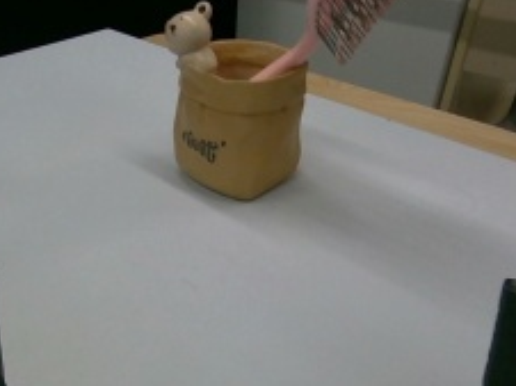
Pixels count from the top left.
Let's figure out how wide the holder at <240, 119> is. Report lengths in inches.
Looks like 3.0 in.

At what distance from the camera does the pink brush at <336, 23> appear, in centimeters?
Somewhere near 25.6 cm.

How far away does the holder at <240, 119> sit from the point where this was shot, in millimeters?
It's about 280 mm away.

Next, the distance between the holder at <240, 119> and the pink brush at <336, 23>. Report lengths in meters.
approx 0.069 m

